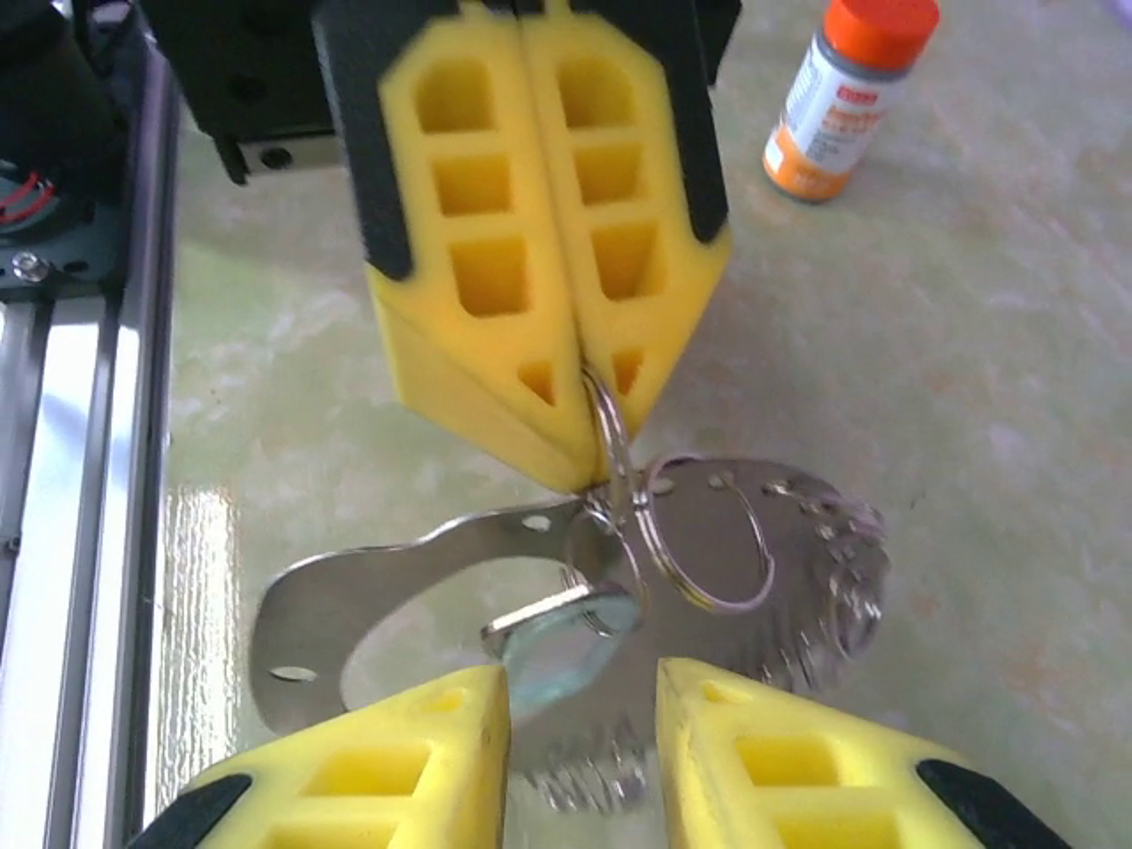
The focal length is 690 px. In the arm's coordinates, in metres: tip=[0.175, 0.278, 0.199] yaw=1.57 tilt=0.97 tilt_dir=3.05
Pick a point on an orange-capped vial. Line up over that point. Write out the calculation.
Orange-capped vial: at (867, 45)
Where the gripper would land: (516, 777)
Offset right in the picture ~ 0.153 m
Offset up in the picture ~ 0.304 m
Picture right, in the arm's axes = (cos(yaw), sin(yaw)) = (cos(1.57), sin(1.57)) = (0.001, 1.000)
Picture up, in the arm's axes = (-sin(yaw), cos(yaw)) = (-1.000, 0.001)
Move = offset right * picture right + offset up * picture up = 0.153 * (0.001, 1.000) + 0.304 * (-1.000, 0.001) = (-0.304, 0.153) m
New position = tip + move = (0.175, 0.278) + (-0.304, 0.153) = (-0.129, 0.431) m
Length of the move = sqrt((-0.304)**2 + 0.153**2) = 0.340 m
Lined up already (within 0.02 m)? 0.340 >= 0.02, so no
